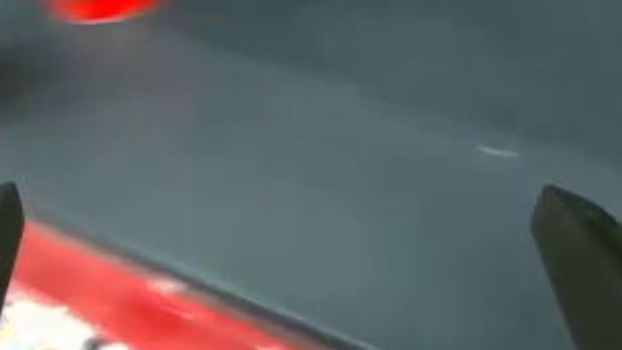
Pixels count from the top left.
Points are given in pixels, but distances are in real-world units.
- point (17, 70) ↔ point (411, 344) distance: 252mm
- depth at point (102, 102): 334mm
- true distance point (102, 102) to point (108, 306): 112mm
